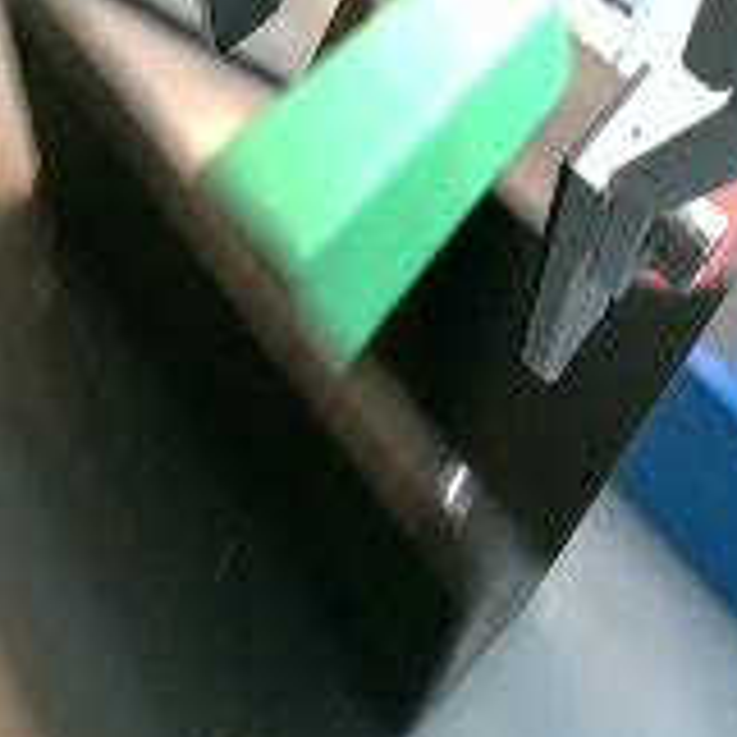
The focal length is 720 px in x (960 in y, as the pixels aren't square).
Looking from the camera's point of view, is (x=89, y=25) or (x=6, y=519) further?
(x=89, y=25)

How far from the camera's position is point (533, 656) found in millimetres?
163

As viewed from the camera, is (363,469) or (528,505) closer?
(363,469)

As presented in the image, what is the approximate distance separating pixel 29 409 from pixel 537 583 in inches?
4.86

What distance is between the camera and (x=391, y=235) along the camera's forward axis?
0.128 m

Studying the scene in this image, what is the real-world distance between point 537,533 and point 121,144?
0.397 feet

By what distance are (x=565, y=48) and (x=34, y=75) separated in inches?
4.74

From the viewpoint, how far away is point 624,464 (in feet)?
1.000

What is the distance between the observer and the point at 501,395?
18.3cm

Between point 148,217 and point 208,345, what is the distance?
18 millimetres

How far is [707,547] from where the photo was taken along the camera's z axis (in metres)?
0.293

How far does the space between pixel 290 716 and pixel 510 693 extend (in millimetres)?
58

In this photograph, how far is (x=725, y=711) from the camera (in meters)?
0.214

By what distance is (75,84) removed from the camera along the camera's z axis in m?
0.115

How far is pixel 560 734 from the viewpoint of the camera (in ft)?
0.491

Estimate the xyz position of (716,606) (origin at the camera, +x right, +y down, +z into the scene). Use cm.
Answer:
(13.2, 6.7, 28.1)

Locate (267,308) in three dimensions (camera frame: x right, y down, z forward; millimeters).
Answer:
(-14, -6, 97)

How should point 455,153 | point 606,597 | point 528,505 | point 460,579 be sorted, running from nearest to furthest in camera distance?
1. point 460,579
2. point 455,153
3. point 528,505
4. point 606,597

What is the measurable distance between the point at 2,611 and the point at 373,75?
9.1 centimetres

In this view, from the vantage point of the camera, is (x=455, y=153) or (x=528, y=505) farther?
(x=528, y=505)

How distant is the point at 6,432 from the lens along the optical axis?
0.105 metres

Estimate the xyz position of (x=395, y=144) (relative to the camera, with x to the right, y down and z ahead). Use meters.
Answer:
(0.005, -0.030, 0.126)

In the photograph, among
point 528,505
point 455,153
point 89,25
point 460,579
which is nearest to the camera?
point 460,579
